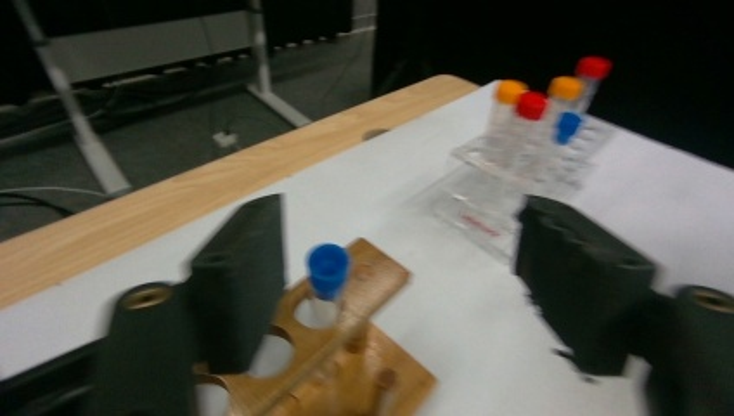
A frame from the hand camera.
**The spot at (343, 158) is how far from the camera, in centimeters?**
40.7 centimeters

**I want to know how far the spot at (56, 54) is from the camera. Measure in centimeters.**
124.0 centimeters

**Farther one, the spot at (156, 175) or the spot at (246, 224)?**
the spot at (156, 175)

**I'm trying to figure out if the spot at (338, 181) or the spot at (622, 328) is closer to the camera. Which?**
the spot at (622, 328)

